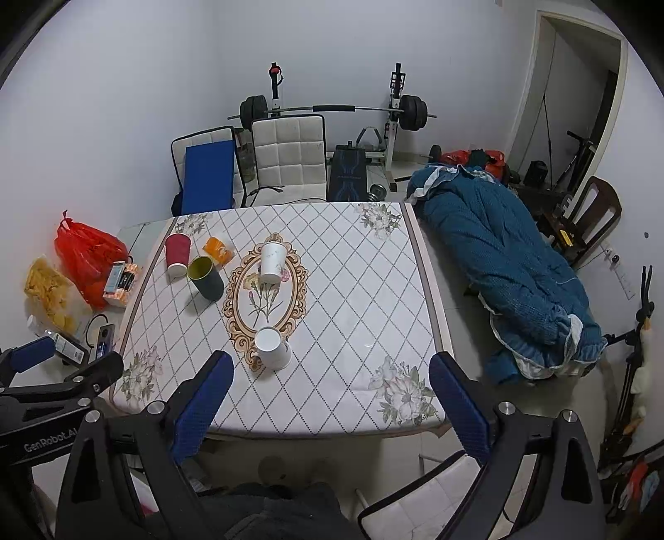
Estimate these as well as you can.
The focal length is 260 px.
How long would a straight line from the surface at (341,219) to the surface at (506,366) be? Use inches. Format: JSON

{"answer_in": 38.3}

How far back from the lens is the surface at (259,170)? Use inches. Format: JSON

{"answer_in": 51.8}

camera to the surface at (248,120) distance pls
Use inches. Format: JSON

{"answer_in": 63.9}

